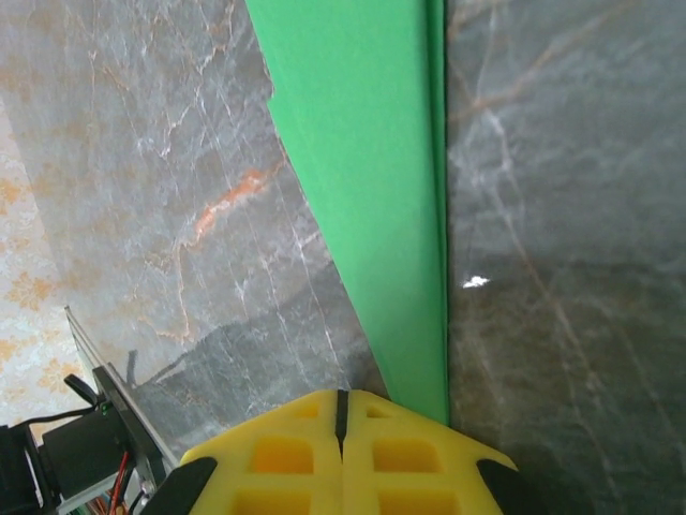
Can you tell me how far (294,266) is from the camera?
9.9 cm

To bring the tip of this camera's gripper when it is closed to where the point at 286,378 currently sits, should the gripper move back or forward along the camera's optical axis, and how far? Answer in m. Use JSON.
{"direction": "forward", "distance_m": 0.025}

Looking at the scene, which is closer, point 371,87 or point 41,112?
point 371,87

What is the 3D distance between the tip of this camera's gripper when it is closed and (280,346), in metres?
0.031

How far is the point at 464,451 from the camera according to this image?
0.065m

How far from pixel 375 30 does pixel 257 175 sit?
0.049m

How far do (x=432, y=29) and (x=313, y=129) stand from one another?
0.098 ft

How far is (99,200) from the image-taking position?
0.786 ft

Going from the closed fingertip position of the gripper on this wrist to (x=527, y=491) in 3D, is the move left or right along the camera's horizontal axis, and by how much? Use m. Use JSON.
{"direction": "right", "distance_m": 0.024}

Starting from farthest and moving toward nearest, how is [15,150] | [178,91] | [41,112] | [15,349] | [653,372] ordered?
[15,349], [15,150], [41,112], [178,91], [653,372]

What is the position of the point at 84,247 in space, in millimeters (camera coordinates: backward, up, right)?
(-332, 5, -211)

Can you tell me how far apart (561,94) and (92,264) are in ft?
1.169

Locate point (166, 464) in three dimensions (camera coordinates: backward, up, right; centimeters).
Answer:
(-32.4, -16.4, -14.1)

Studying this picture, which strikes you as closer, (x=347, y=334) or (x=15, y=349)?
(x=347, y=334)

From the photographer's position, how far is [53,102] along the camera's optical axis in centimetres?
26.5

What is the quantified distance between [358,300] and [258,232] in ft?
0.125

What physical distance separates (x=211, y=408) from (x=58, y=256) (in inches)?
17.42

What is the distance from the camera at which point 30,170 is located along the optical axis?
0.470 meters

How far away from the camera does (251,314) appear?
0.124m

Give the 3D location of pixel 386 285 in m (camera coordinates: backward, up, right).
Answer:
(-0.075, -0.006, 0.007)

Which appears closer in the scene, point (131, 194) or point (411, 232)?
point (411, 232)

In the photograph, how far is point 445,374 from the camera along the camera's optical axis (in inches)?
2.78

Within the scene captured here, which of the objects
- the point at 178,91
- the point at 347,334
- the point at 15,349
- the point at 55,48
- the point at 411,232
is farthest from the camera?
the point at 15,349

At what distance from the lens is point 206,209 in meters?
0.128

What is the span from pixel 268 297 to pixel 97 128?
15.0 centimetres

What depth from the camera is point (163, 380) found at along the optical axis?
24.3cm

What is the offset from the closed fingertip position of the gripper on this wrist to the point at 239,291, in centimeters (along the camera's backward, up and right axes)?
(-3.3, 2.4, -3.3)
